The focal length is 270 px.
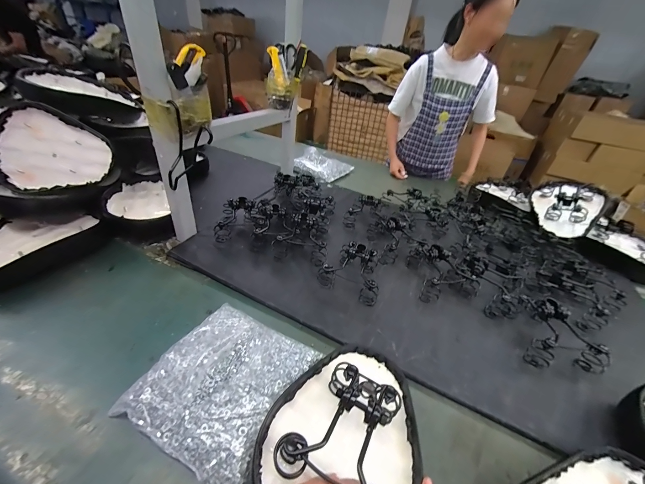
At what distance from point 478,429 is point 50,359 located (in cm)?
76.1

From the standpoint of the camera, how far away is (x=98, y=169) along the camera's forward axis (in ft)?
2.271

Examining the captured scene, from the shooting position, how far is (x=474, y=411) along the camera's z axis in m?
0.493

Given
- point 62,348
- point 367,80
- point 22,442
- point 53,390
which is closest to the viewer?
point 22,442

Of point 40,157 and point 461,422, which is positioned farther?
point 40,157

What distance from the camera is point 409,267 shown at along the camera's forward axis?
2.550 feet

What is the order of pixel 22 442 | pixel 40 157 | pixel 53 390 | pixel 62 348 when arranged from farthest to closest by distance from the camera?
pixel 40 157 > pixel 62 348 > pixel 53 390 > pixel 22 442

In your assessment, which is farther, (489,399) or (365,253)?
(365,253)

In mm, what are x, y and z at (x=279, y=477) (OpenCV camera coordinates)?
(-56, 311, 358)

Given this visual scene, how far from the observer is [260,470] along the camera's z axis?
35.4cm

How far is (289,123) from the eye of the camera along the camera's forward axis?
3.348 feet

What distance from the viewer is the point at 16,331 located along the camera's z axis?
0.525 m

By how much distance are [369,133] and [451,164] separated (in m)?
1.034

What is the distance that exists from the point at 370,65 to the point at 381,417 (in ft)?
7.213

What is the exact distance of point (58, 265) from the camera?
2.188 ft

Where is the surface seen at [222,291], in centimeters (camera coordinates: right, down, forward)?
(-24.3, 11.9, 65.7)

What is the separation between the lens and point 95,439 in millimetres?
404

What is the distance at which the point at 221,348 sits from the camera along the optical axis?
503 mm

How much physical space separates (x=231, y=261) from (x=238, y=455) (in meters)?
0.429

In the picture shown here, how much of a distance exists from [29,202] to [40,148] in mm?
135

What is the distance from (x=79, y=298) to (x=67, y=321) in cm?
6.3

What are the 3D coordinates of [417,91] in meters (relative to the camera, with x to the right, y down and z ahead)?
(0.414, -0.657, 1.185)
